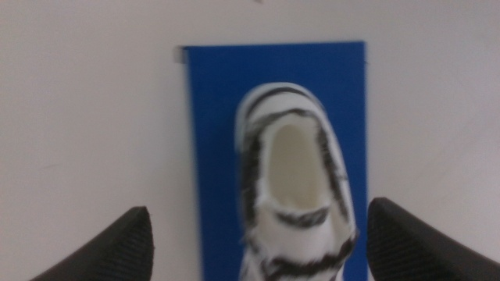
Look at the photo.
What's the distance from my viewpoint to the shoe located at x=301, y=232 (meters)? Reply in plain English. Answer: The shoe located at x=301, y=232 sits 0.140 metres from the camera.
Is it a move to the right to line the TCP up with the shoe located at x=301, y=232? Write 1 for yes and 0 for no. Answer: 1
